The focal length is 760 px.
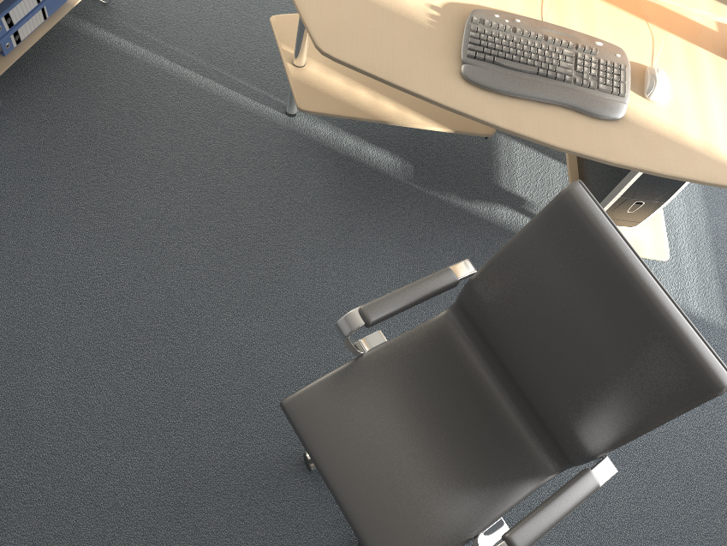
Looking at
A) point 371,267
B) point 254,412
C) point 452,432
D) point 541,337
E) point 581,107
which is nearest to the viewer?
point 541,337

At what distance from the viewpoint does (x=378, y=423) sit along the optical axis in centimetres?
176

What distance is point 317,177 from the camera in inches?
103

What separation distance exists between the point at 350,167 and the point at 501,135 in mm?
609

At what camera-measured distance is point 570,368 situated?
162cm

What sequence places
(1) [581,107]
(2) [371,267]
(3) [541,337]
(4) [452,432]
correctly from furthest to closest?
(2) [371,267], (1) [581,107], (4) [452,432], (3) [541,337]

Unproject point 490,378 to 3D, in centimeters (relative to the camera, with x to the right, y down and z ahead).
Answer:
(32, 26, 190)

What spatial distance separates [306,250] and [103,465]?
89 cm

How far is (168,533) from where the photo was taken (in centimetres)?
209

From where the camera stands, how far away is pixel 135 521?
6.86ft

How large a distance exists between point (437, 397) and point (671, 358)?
0.59 metres

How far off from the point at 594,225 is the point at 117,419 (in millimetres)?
1447

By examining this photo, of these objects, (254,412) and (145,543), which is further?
(254,412)

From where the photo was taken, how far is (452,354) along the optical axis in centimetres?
192

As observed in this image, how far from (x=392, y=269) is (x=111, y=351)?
92 cm

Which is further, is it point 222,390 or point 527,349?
point 222,390

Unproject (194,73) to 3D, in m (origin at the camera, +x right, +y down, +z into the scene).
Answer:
(-0.60, -0.71, 2.71)

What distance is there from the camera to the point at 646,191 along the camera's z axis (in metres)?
2.35

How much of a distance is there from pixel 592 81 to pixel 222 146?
4.10ft

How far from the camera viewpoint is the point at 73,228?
2394 mm

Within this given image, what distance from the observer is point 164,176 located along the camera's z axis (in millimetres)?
2524

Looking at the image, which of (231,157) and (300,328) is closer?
(300,328)

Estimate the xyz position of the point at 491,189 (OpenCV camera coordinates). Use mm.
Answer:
(465, -304, 2737)
